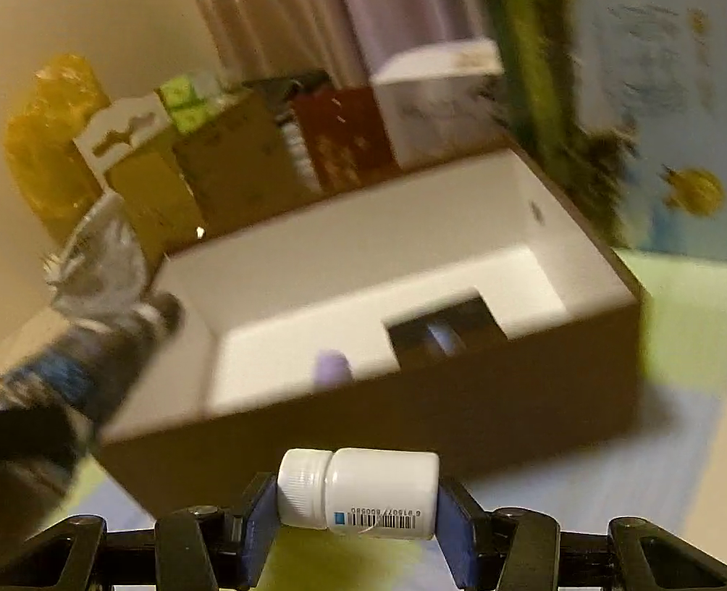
the spot at 458,137 z distance from camera: 49.4 cm
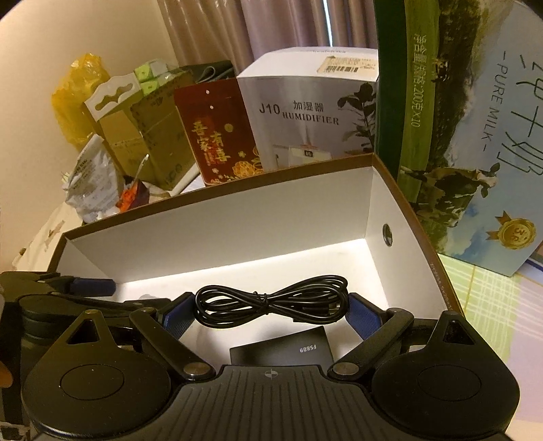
the spot at 461,110 z distance from camera: 12.6 cm
